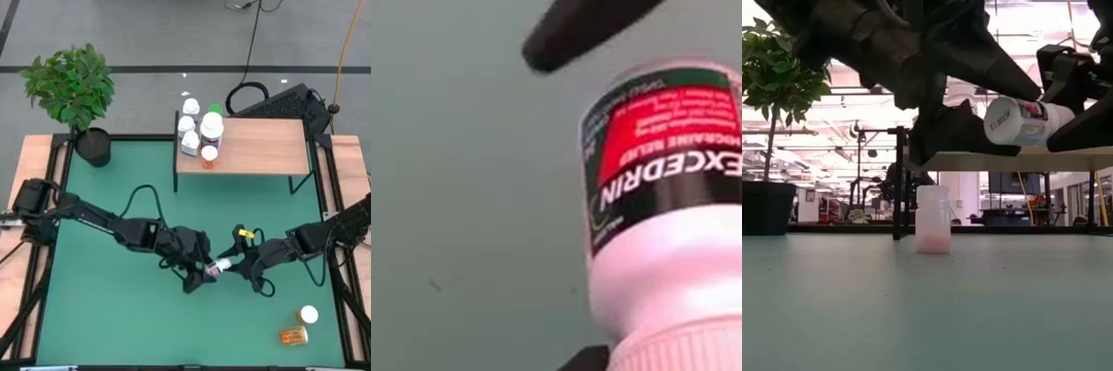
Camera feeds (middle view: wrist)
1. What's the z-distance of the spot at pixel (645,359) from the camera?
~3.4 in
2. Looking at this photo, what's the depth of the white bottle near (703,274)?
~3.6 in
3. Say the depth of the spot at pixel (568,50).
~4.0 in
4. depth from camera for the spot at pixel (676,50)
~12.0 in
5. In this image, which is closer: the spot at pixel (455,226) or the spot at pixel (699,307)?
the spot at pixel (699,307)
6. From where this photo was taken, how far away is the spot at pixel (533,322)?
~7.9 in
